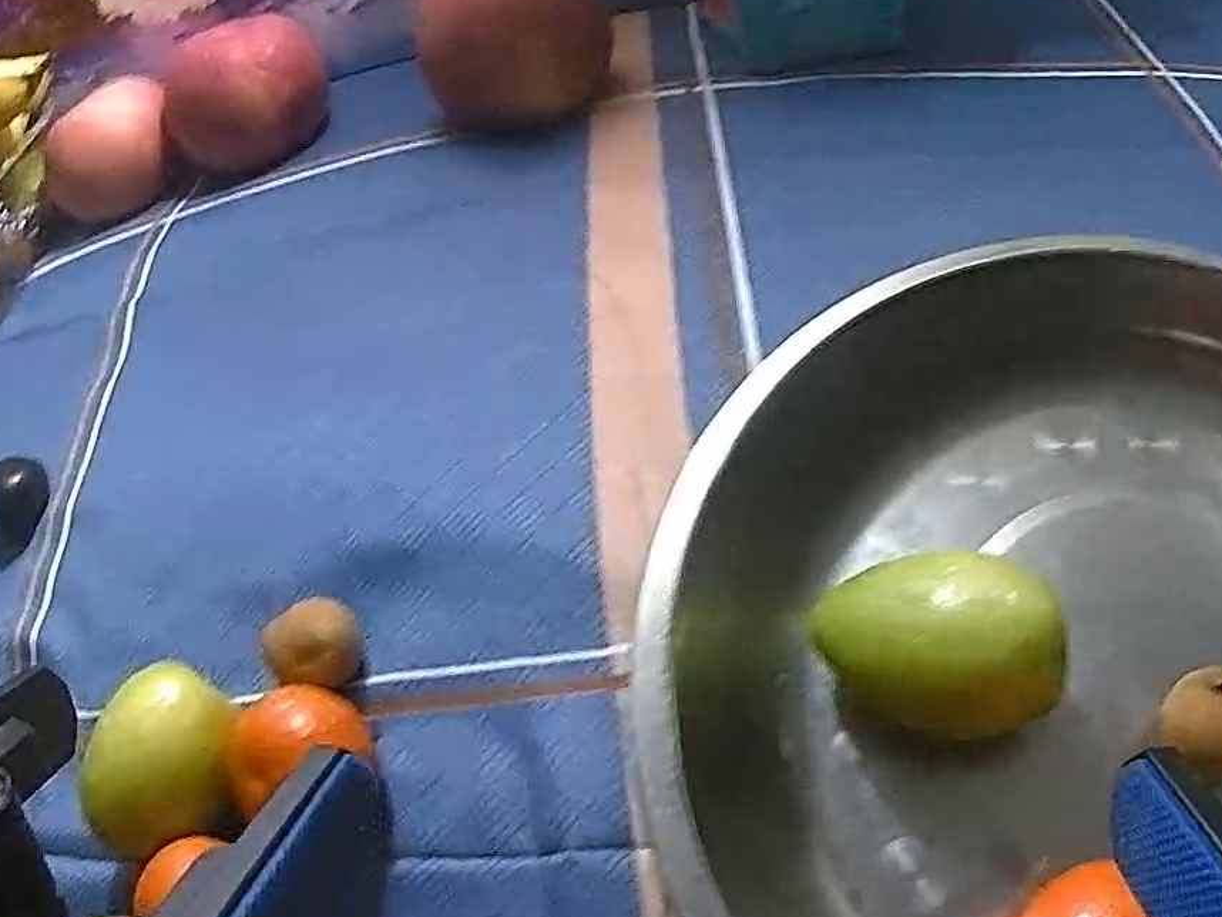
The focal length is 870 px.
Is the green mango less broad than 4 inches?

yep

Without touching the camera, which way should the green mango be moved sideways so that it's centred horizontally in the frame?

left

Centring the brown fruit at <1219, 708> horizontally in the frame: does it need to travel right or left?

left

